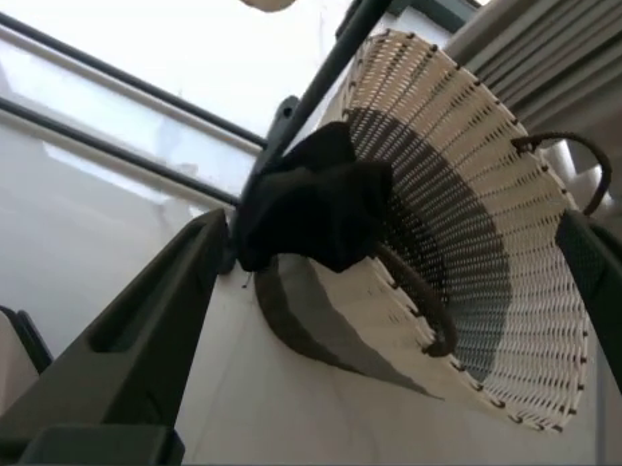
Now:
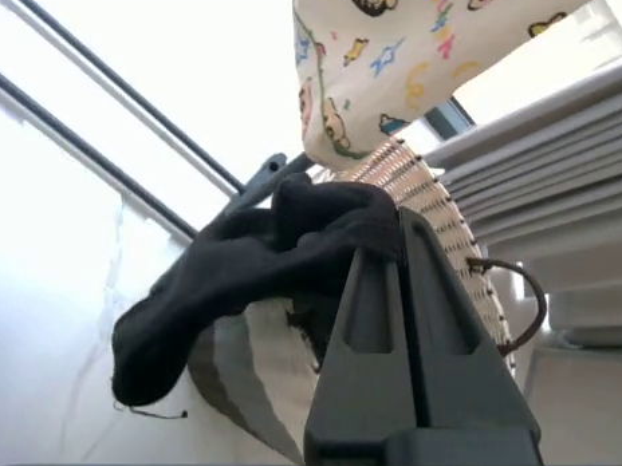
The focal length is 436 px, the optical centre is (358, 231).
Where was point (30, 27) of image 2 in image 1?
[7, 44]
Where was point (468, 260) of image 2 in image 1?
[513, 142]
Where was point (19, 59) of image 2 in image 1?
[10, 80]
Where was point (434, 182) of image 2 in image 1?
[458, 69]
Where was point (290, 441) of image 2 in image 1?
[386, 366]
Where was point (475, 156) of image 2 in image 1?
[489, 39]
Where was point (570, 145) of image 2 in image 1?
out of view
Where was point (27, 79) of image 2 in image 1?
[25, 97]
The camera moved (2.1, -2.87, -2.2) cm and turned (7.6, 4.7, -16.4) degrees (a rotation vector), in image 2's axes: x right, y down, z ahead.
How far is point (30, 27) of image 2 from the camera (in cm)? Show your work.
In image 1: (7, 44)
Lens distortion: too large to triangulate
Depth by eye ~ 73.5 cm
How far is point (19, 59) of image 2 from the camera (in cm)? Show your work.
In image 1: (10, 80)
Lens distortion: too large to triangulate
Depth by eye ~ 71.3 cm
